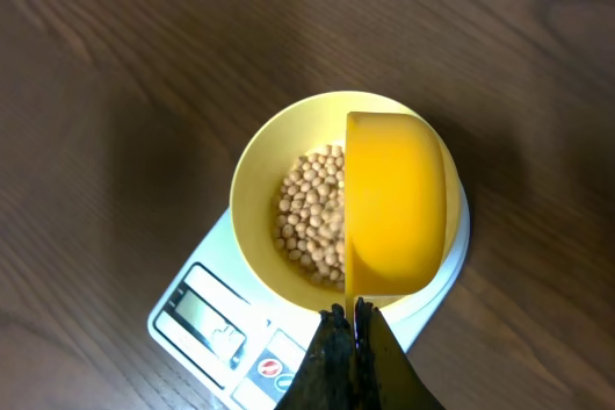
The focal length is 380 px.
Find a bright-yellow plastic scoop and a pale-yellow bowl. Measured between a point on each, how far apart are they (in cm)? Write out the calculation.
Bright-yellow plastic scoop: at (395, 172), depth ≈ 10.5 cm
Pale-yellow bowl: at (306, 127), depth ≈ 22.2 cm
Difference across the image ≈ 5.1 cm
Depth difference = 22.2 − 10.5 = 11.7 cm
Total distance = √(difference across the image² + depth difference²) = √(5.1² + 11.7²) = 12.8 cm
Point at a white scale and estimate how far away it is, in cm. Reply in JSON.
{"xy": [230, 329], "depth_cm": 24.9}
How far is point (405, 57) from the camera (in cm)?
30.3
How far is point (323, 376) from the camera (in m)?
0.063
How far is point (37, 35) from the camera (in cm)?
34.1
